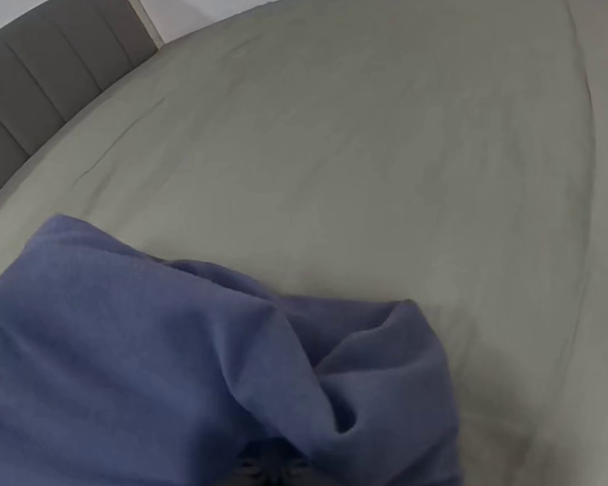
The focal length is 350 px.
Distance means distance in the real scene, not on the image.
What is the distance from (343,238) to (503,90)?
18.1 cm

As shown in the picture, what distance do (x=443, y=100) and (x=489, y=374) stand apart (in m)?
0.194

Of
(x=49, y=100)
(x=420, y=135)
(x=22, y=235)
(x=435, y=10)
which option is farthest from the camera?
(x=49, y=100)

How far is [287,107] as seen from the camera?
290 mm

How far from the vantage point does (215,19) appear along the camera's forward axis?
101.1cm

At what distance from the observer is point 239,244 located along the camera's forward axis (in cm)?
18.6

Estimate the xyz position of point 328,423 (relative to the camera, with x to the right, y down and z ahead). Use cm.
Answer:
(0.8, 5.1, 9.0)

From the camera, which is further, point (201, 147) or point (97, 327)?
point (201, 147)

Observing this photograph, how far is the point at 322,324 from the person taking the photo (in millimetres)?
130

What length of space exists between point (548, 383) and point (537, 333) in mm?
19

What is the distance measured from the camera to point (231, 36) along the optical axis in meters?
0.640

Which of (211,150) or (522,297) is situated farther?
(211,150)

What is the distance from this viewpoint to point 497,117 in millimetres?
202

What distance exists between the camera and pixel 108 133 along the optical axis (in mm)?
458

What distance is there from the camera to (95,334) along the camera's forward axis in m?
0.125

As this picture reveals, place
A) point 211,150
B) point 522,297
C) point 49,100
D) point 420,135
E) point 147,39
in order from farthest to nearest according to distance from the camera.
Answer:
point 147,39, point 49,100, point 211,150, point 420,135, point 522,297

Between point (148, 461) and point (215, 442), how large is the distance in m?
0.031

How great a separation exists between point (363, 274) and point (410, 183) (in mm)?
62

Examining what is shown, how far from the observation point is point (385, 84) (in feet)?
0.883

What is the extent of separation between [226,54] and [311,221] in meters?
0.474

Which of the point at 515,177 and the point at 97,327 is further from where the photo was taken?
the point at 515,177

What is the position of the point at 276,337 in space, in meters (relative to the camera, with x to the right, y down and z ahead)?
(-0.009, 0.031, 0.110)

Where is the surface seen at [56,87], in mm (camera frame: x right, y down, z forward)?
(-662, -465, 767)
